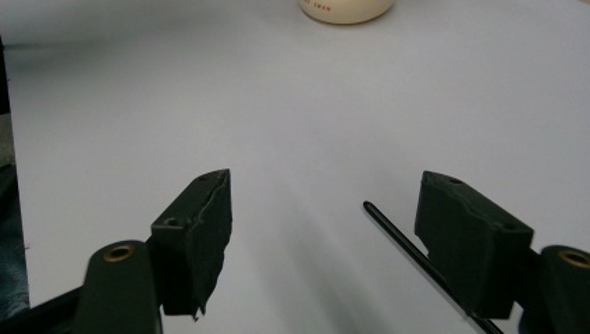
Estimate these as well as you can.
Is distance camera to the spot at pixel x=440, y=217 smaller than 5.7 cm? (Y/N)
N.

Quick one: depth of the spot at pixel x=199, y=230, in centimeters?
Maybe 7.6 cm.

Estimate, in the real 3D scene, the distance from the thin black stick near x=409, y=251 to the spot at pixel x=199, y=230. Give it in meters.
Roughly 0.131 m in a straight line.

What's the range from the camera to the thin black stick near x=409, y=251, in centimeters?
Close to 16.7 cm.

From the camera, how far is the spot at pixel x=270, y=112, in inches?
Somewhere near 9.4 in.

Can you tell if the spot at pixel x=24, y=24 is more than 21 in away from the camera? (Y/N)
N.

